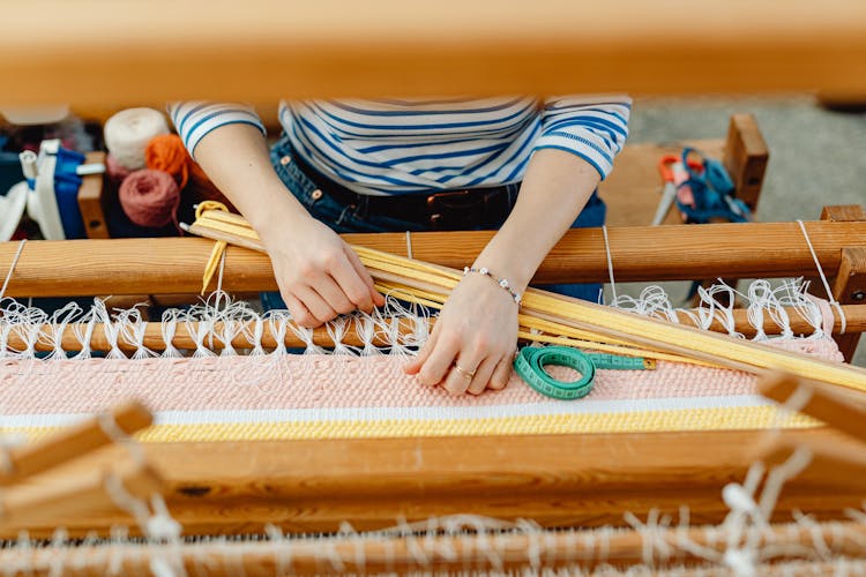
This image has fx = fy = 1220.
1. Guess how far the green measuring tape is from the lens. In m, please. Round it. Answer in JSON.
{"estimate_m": 1.1}
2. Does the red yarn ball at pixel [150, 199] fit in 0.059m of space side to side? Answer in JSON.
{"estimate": false}
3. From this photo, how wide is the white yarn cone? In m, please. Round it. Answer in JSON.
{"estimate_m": 0.1}
